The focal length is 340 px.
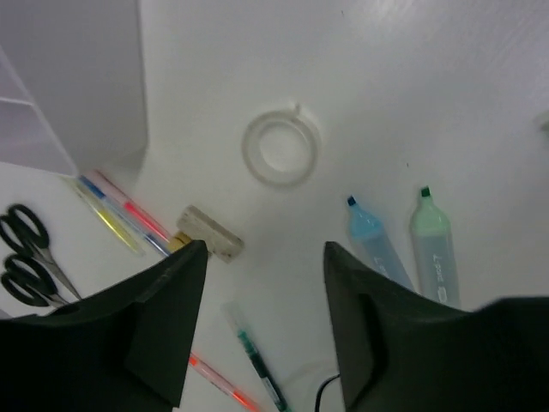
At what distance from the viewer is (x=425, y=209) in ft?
0.708

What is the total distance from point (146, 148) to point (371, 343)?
0.237 meters

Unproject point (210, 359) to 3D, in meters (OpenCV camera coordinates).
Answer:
(-0.067, 0.149, 0.334)

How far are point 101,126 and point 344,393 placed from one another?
0.652 feet

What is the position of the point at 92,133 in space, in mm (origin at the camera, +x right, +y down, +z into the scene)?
(-111, -46, 200)

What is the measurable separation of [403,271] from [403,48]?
14.7 centimetres

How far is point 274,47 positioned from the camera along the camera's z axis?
208mm

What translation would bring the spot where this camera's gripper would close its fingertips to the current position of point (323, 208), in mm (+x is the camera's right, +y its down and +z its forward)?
(39, -18, 90)

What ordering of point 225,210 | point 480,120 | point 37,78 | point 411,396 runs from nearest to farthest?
point 411,396 → point 37,78 → point 480,120 → point 225,210

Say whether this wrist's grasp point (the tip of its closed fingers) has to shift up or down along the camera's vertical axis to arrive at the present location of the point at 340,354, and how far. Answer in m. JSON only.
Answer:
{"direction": "down", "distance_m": 0.032}

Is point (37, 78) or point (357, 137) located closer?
point (37, 78)

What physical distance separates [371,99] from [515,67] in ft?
0.251

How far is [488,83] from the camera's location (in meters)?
0.185

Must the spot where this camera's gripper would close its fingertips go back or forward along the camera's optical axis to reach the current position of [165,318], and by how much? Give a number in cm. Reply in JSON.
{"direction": "back", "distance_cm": 5.2}

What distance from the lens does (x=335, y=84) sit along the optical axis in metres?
0.206

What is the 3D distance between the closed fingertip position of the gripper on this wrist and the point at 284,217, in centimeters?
10.3

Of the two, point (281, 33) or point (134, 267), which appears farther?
point (134, 267)

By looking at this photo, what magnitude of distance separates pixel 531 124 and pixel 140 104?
0.249 meters

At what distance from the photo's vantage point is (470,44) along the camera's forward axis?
7.10 inches

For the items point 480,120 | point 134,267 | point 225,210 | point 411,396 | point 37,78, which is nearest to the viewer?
point 411,396

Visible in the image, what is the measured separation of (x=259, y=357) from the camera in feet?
1.023

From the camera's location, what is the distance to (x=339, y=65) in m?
0.202

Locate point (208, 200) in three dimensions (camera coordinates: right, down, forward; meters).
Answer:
(-0.054, -0.008, 0.264)

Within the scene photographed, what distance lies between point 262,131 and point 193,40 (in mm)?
75

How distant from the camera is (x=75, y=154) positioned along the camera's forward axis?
19.1 cm

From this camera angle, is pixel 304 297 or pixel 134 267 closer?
pixel 304 297

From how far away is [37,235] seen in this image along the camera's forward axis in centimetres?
33.2
